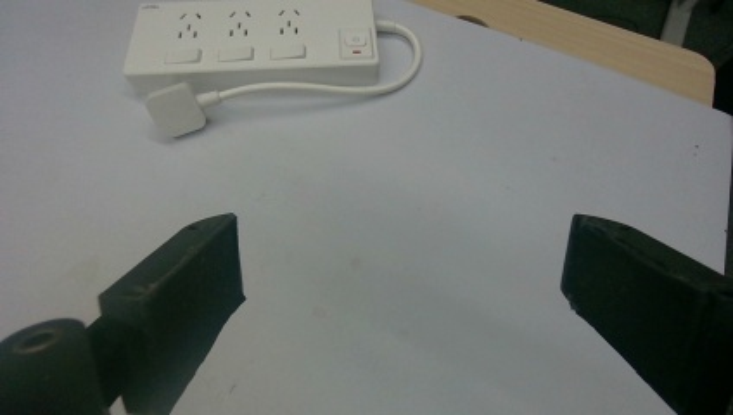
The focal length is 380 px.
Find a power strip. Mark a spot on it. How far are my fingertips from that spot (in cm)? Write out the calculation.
Where the fingertips would meet: at (395, 229), depth ≈ 11.2 cm
Power strip: at (216, 45), depth ≈ 32.0 cm
Forward = object depth − fingertip depth = 32.0 − 11.2 = 20.8 cm
Right of the fingertips ≈ -13.6 cm
Down from the fingertips ≈ -14.4 cm
Distance = √(forward² + right² + down²) = √(20.8² + (-13.6)² + (-14.4)²) = 28.7 cm
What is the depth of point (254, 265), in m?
0.27
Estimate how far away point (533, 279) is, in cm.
26.5
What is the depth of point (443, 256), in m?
0.27
